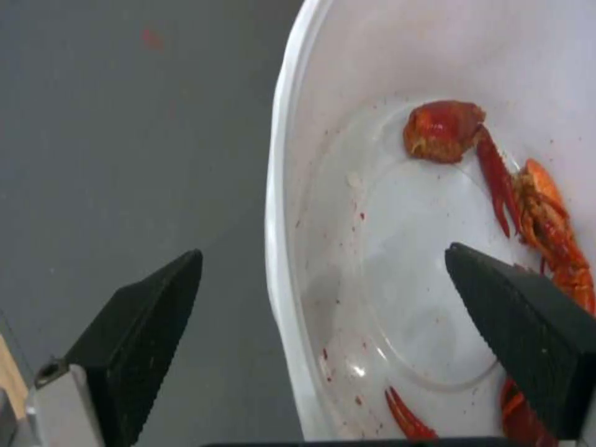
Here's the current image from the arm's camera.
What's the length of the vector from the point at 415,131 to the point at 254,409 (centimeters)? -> 16.2 cm
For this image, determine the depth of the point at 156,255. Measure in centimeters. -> 16.4 cm
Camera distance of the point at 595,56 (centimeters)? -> 17.3 cm
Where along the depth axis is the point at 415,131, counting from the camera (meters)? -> 0.198 m
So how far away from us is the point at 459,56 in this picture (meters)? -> 0.190 m
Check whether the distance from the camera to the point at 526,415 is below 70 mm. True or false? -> false
